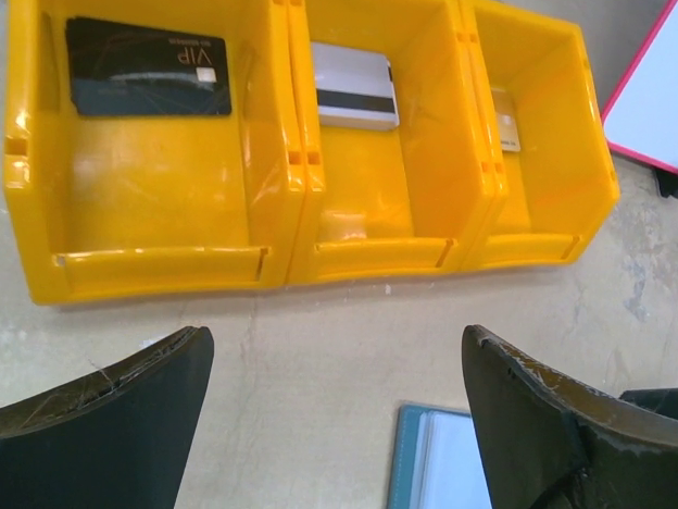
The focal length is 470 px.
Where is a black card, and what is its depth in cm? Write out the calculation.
Position in the image: (146, 71)
Edge pixels: (70, 66), (226, 66)
Apparent size = 226 - 70 = 156 px
True size ~ 8.7 cm
Distance = focal length * true size / apparent size = 470 * 8.7 / 156 = 26.2 cm
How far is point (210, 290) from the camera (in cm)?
24.7
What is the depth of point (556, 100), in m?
0.366
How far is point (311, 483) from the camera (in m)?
0.276
